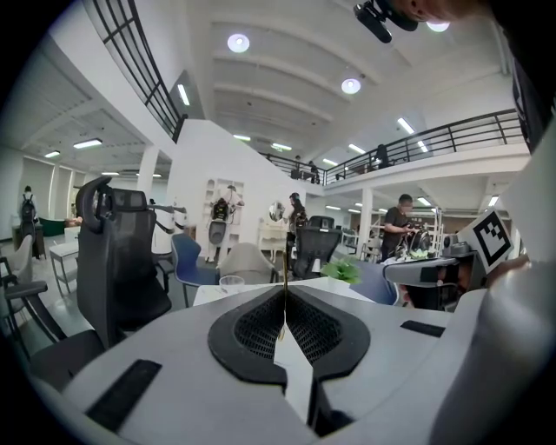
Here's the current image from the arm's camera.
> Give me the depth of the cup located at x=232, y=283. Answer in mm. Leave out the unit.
413
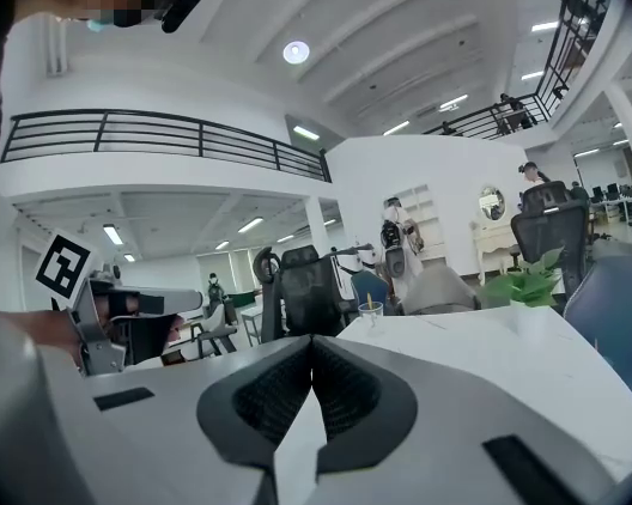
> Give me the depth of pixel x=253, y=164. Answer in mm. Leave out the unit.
2919
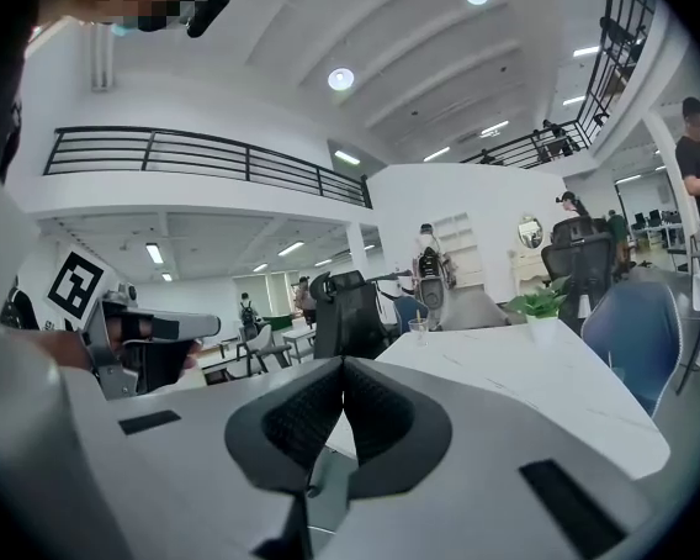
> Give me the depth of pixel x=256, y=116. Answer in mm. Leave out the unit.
2631
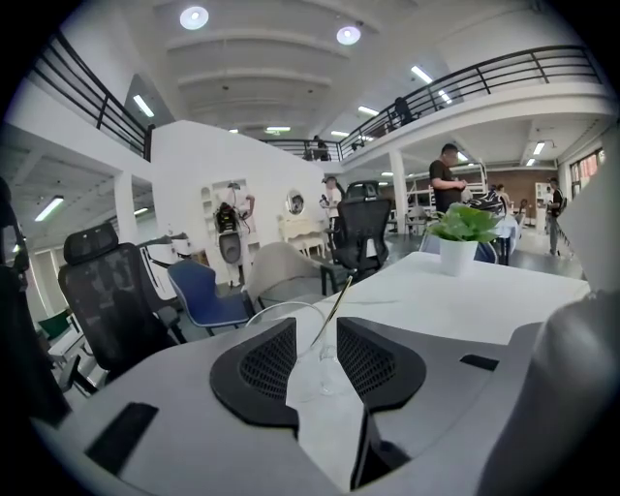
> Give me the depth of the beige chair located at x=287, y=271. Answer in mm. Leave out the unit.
950
